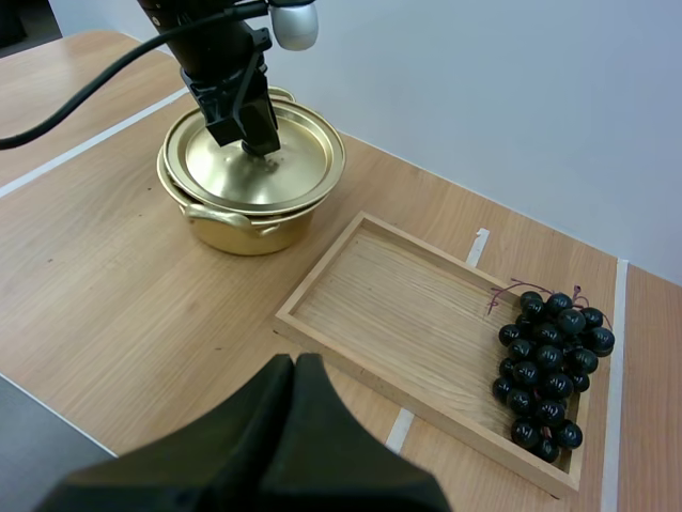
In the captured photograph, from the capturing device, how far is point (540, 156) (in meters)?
0.466

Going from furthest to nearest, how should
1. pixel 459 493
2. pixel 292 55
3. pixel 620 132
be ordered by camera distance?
pixel 292 55
pixel 620 132
pixel 459 493

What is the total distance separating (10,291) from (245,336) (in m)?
0.201

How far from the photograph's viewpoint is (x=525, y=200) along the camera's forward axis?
0.509 meters

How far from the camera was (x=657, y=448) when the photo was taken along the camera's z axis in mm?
348

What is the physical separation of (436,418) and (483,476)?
0.054 meters

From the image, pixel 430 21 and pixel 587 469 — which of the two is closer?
pixel 587 469

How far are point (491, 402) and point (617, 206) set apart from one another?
0.283m

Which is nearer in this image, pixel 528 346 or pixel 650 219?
pixel 528 346

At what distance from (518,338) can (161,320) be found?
1.005 ft

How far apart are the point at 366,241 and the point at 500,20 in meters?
0.252

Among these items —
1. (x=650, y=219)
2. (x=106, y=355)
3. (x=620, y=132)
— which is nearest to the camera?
(x=106, y=355)

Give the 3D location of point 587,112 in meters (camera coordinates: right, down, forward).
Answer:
(0.249, -0.145, 0.414)

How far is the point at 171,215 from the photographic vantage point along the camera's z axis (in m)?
0.430

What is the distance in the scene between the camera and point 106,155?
1.546ft

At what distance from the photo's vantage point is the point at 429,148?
0.527 m

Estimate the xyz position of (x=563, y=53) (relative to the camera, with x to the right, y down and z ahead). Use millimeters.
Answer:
(213, -193, 392)

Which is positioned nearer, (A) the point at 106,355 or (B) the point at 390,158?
(A) the point at 106,355

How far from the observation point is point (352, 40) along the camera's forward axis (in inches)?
19.01

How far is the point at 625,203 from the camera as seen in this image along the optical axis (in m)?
0.454

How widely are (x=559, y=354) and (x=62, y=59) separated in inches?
28.05

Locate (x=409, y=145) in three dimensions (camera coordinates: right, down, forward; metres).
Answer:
(0.089, -0.143, 0.538)

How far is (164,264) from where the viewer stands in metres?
0.389
